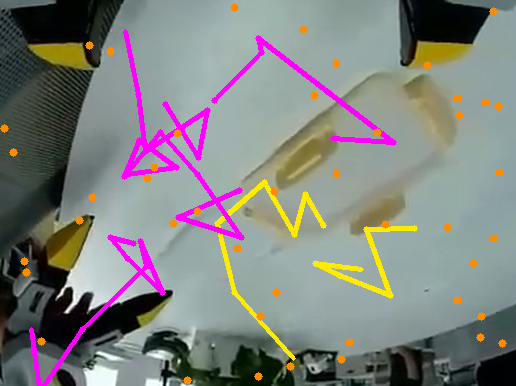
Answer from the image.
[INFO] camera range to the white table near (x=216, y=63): 17.8 cm
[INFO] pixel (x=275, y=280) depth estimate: 43.5 cm
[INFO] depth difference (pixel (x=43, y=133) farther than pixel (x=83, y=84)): 3.8 cm
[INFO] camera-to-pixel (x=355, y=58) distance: 16.9 cm
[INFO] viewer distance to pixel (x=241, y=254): 37.5 cm
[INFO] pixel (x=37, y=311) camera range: 18.7 cm
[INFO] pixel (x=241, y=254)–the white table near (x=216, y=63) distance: 25.7 cm
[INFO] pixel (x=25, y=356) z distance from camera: 15.5 cm
